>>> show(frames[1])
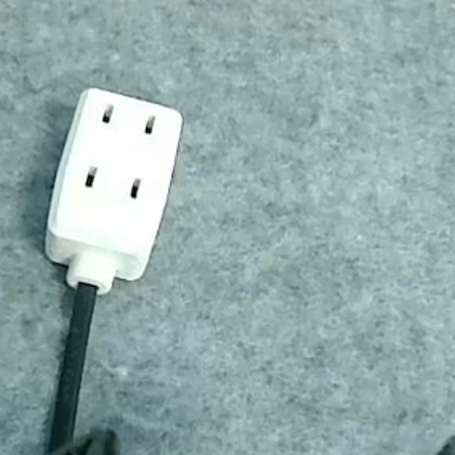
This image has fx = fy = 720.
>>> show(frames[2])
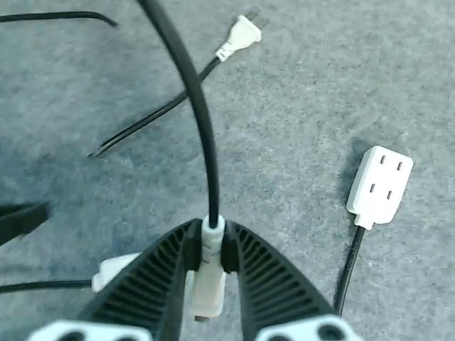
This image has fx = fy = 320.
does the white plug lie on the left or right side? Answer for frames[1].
Left
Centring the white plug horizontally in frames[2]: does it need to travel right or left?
Left
